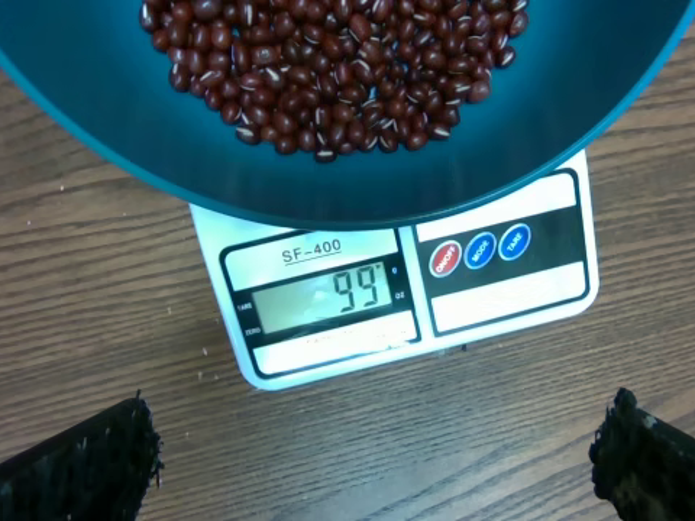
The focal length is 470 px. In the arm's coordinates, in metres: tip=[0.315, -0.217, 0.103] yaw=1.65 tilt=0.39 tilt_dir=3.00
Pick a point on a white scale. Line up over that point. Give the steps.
White scale: at (345, 301)
Going straight down, the gripper lands at: (363, 328)
Offset right in the image ≈ -0.007 m
Offset up in the image ≈ 0.012 m
Image right, in the arm's axes = (cos(yaw), sin(yaw)) = (cos(1.65), sin(1.65)) = (-0.079, 0.997)
Image up, in the arm's axes = (-sin(yaw), cos(yaw)) = (-0.997, -0.079)
Move = offset right × image right + offset up × image up = -0.007 × (-0.079, 0.997) + 0.012 × (-0.997, -0.079) = (-0.011, -0.008) m
Goal = tip + move = (0.315, -0.217) + (-0.011, -0.008) = (0.304, -0.225) m
Distance to move = √((-0.011)² + (-0.008)²) = 0.014 m
Lined up before moving (within 0.02 m)? 0.014 < 0.02, so yes
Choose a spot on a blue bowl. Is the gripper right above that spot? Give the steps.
Blue bowl: at (71, 48)
Going straight down, the gripper lands at: (363, 328)
Offset right in the image ≈ -0.073 m
Offset up in the image ≈ 0.083 m
Image right, in the arm's axes = (cos(yaw), sin(yaw)) = (cos(1.65), sin(1.65)) = (-0.079, 0.997)
Image up, in the arm's axes = (-sin(yaw), cos(yaw)) = (-0.997, -0.079)
Move = offset right × image right + offset up × image up = -0.073 × (-0.079, 0.997) + 0.083 × (-0.997, -0.079) = (-0.077, -0.079) m
Goal = tip + move = (0.315, -0.217) + (-0.077, -0.079) = (0.238, -0.296) m
Distance to move = √((-0.077)² + (-0.079)²) = 0.110 m
Lined up (within 0.02 m)? 0.110 ≥ 0.02, so no
